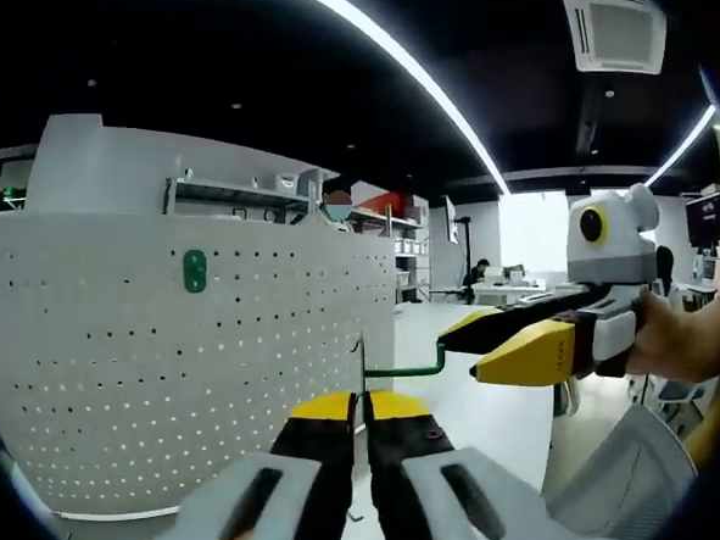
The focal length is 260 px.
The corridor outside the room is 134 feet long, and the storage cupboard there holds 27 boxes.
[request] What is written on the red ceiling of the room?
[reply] The ceiling is black, not red.
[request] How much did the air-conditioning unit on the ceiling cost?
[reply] The cost of the air-conditioning unit cannot be determined from the photo.
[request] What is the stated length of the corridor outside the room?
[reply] 134 feet
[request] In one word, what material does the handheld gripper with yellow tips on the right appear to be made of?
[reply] Plastic
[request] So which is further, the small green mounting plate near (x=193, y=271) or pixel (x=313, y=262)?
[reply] It's pixel (x=313, y=262).
